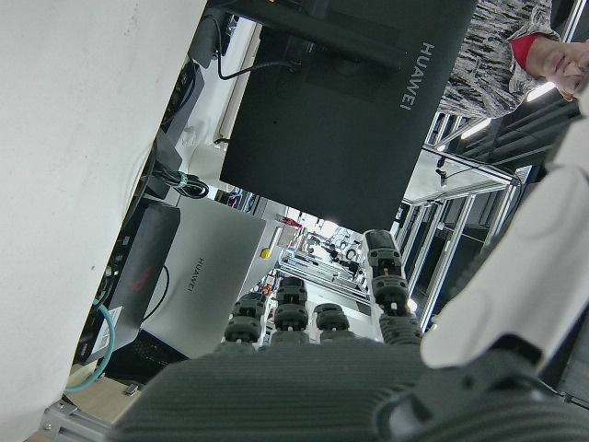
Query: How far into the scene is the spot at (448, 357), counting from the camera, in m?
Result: 0.080 meters
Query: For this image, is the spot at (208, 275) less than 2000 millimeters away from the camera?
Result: yes
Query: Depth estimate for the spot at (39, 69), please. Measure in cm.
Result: 30.1 centimeters
